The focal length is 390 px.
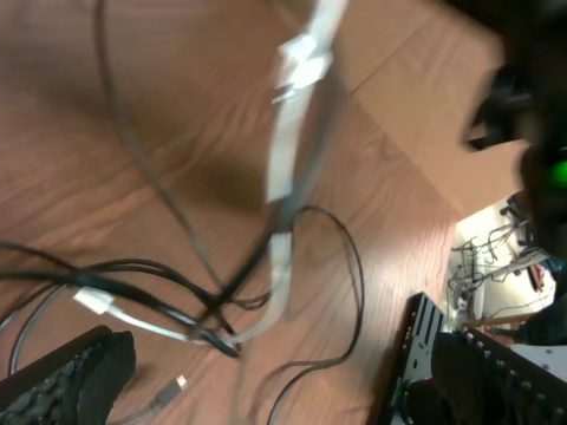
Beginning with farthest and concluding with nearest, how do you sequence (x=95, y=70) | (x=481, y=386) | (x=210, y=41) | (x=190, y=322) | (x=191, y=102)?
(x=210, y=41) → (x=191, y=102) → (x=95, y=70) → (x=190, y=322) → (x=481, y=386)

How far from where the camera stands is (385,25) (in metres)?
0.784

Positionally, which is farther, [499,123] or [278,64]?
[278,64]

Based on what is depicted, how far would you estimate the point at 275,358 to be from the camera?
1.428 ft

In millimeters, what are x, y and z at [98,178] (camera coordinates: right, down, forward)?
(-198, -36, 411)

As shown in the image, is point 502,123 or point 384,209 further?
point 384,209

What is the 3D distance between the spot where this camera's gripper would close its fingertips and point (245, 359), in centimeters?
34.2

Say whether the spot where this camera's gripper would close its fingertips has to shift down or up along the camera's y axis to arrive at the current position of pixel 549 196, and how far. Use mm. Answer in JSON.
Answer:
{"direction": "up", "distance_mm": 42}

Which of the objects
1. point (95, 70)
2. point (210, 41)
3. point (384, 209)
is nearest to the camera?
point (95, 70)

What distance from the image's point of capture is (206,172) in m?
0.506

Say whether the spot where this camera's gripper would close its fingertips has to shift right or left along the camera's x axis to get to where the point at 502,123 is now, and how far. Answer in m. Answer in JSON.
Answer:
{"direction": "right", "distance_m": 0.118}

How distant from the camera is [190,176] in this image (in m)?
0.487

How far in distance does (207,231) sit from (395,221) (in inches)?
16.16

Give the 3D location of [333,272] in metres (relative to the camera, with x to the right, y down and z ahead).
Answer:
(0.074, 0.087, 0.563)

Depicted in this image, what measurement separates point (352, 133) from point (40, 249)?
2.015 feet

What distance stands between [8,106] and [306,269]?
15.36 inches

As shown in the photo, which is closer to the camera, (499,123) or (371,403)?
(499,123)

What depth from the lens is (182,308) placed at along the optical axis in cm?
39.8

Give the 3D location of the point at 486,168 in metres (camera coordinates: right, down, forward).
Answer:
(0.445, -0.097, 0.836)

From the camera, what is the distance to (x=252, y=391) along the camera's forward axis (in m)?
0.400

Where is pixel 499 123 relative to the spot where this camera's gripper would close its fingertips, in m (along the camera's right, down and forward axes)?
(0.118, -0.082, 0.112)

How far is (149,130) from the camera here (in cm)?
48.2

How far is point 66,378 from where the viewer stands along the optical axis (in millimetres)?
69

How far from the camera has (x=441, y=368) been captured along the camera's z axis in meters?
0.090

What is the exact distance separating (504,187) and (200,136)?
0.680 m

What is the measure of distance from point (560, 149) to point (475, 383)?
0.167 m
